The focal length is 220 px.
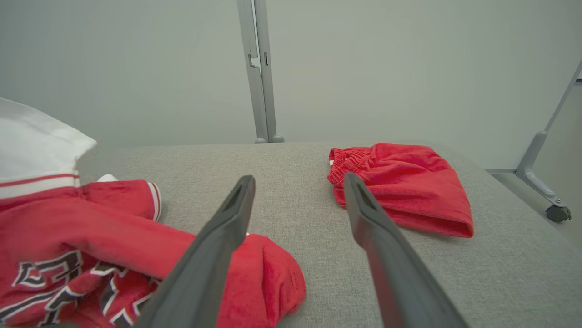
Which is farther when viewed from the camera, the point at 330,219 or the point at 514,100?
the point at 514,100

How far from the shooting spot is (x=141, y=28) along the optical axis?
591mm

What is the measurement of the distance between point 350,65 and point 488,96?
1.447 ft

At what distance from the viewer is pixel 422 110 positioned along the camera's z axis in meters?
0.691

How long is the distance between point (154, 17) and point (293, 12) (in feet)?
1.208

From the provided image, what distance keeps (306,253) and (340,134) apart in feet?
1.889

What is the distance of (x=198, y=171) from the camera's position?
0.350 metres

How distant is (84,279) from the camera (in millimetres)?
146

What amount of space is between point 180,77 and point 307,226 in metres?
0.624

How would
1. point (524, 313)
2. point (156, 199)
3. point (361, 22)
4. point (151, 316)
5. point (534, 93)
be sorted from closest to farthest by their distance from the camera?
point (151, 316) → point (524, 313) → point (156, 199) → point (361, 22) → point (534, 93)

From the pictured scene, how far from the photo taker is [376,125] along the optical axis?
0.723m

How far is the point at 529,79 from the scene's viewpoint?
0.626 m

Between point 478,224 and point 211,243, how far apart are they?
0.998 feet

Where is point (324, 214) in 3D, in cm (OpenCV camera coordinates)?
(4.1, 6.0, 26.0)

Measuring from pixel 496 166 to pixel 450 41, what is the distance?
50.1 centimetres

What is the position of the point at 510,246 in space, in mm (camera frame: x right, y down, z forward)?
(232, 87, 223)

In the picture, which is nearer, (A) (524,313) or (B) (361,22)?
(A) (524,313)

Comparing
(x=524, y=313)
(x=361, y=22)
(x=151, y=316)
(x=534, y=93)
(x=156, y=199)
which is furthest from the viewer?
(x=534, y=93)

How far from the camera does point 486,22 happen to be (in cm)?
56.2

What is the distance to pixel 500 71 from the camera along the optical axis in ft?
2.040

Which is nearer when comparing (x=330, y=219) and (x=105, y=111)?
(x=330, y=219)

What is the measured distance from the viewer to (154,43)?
0.610 meters

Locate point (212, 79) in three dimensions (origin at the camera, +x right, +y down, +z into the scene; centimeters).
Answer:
(-22.7, -24.7, 65.4)
